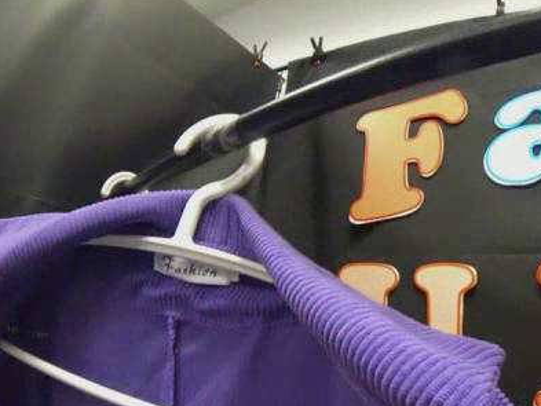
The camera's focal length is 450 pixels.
The surface at (366,11) is how far from the camera? Answer in centimeters.
Answer: 180
Please determine how far apart the surface at (382,284) and the surface at (366,11) are. Answer in centimeters.
Answer: 147
Of the two, the surface at (382,284) and the surface at (204,342), which is closest to the camera?
Answer: surface at (204,342)
For this photo, is the surface at (417,207) or the surface at (193,87) closer to the camera?
Answer: surface at (417,207)
depth from camera for the surface at (244,116)
Answer in centimeters.
Answer: 27
